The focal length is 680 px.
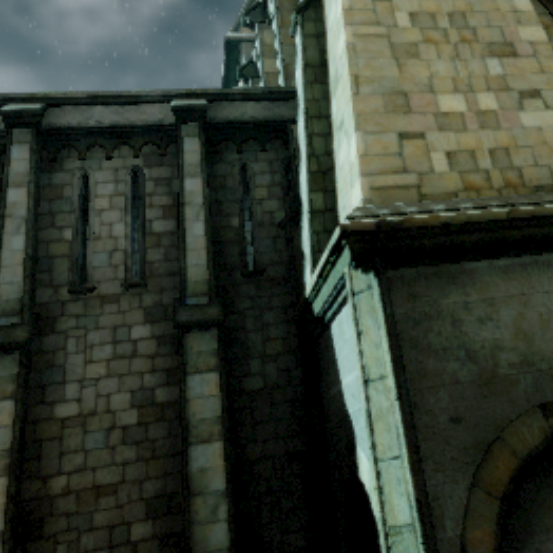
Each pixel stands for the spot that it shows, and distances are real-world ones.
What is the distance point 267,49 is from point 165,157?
22.4 feet

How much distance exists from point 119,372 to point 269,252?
3.53 metres

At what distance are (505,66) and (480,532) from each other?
7.17 meters

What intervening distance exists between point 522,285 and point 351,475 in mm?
4066

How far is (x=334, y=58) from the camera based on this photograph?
462 inches

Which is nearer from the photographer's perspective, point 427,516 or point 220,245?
point 427,516

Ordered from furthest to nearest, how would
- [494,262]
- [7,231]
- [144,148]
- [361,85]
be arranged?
[144,148] > [7,231] > [361,85] > [494,262]

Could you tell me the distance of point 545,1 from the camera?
1434cm

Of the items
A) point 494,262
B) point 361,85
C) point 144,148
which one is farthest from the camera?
point 144,148

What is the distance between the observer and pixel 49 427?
13114 mm

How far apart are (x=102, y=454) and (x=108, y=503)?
76 cm

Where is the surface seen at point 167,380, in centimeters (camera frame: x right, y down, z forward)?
(-186, 172, 1349)

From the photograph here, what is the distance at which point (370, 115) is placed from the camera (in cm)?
1029

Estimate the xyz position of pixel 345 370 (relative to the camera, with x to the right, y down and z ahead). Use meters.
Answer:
(1.13, 1.35, 10.97)

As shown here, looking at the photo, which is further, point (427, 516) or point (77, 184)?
point (77, 184)

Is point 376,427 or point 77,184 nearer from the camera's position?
point 376,427

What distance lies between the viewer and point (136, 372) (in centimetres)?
1349

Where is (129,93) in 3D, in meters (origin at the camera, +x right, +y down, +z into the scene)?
(-3.10, -4.02, 14.69)

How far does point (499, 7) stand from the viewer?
447 inches

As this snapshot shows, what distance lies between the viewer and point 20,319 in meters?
13.2

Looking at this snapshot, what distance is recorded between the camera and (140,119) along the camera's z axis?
14.7 meters

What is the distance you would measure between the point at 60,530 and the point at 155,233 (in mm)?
5208

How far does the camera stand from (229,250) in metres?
14.3
